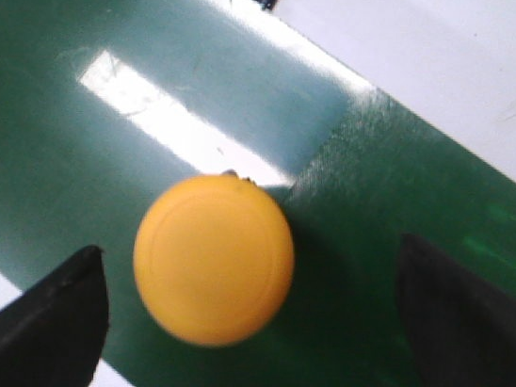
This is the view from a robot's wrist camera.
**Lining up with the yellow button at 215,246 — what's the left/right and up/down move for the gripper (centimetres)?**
left by 1.0 / up by 1.2

